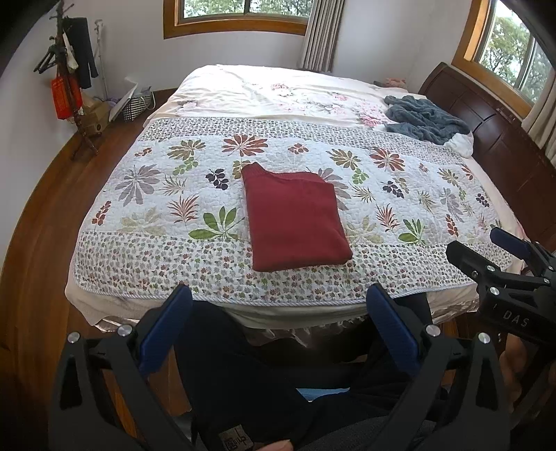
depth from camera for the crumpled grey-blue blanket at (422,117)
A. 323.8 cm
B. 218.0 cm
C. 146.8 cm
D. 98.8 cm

D. 98.8 cm

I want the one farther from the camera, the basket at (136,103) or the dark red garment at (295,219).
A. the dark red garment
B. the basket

B. the basket

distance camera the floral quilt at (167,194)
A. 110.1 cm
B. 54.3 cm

B. 54.3 cm

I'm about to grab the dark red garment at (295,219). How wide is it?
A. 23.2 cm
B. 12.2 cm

A. 23.2 cm

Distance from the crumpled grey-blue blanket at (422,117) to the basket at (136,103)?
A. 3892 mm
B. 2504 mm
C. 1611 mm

B. 2504 mm

